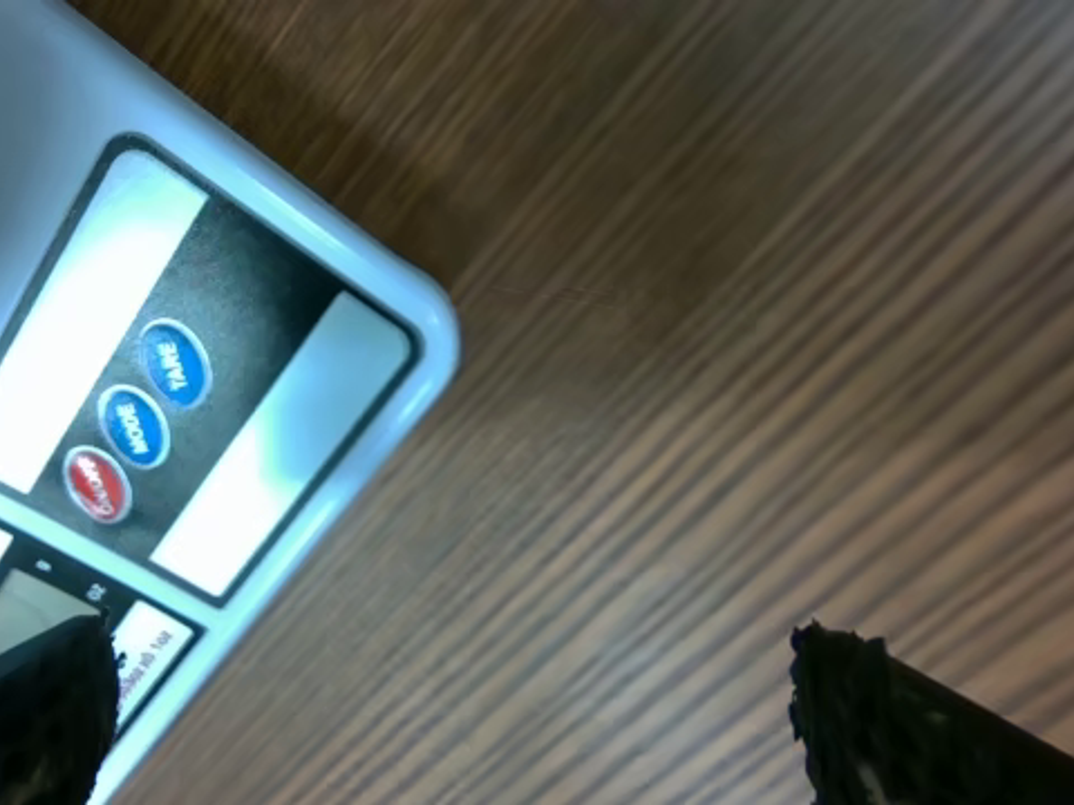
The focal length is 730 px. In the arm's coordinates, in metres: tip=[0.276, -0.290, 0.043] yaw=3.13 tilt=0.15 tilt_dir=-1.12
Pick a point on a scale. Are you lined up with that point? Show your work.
Scale: pixel (104, 361)
Spot straight below the gripper: (484, 489)
Error right in the picture: about -0.061 m
Error up in the picture: about 0.031 m
Picture right, in the arm's axes = (cos(yaw), sin(yaw)) = (cos(3.13), sin(3.13)) = (-1.000, 0.012)
Picture up, in the arm's axes = (-sin(yaw), cos(yaw)) = (-0.012, -1.000)
Move = error right * picture right + error up * picture up = -0.061 * (-1.000, 0.012) + 0.031 * (-0.012, -1.000) = (0.061, -0.032) m
New position = tip + move = (0.276, -0.290) + (0.061, -0.032) = (0.337, -0.322) m
Length of the move = sqrt(0.061^2 + (-0.032)^2) = 0.069 m
Lined up (within 0.02 m)? 0.069 >= 0.02, so no
